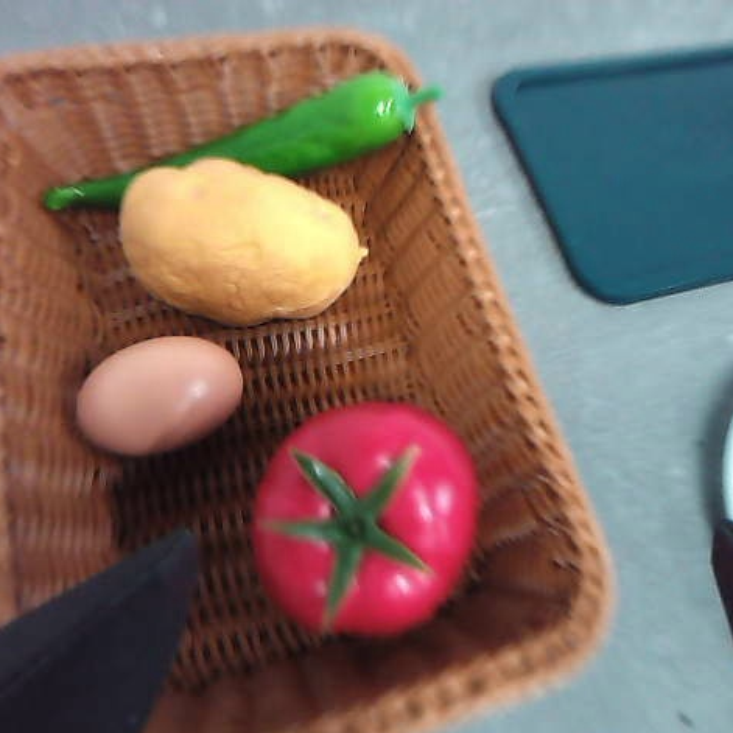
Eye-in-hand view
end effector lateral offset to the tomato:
left by 3.1 cm
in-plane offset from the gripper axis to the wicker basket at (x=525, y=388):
right by 2.5 cm / down by 2.9 cm
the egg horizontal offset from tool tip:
left by 11.1 cm
